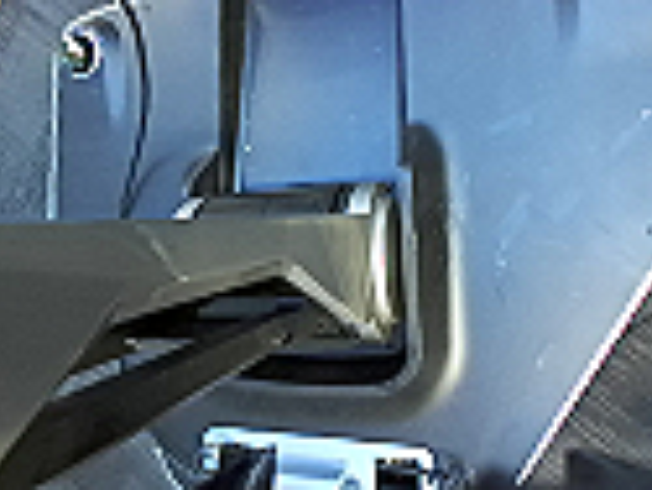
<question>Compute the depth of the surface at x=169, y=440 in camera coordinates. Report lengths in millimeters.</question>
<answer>495</answer>
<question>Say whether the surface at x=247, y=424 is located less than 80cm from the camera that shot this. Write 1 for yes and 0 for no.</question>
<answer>1</answer>
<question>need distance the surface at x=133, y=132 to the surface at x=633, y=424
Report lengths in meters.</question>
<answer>0.692</answer>
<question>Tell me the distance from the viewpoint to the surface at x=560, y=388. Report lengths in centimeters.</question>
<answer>33.7</answer>
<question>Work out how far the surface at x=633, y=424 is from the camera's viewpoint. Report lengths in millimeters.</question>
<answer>550</answer>
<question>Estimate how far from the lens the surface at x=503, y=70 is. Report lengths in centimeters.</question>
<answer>35.5</answer>
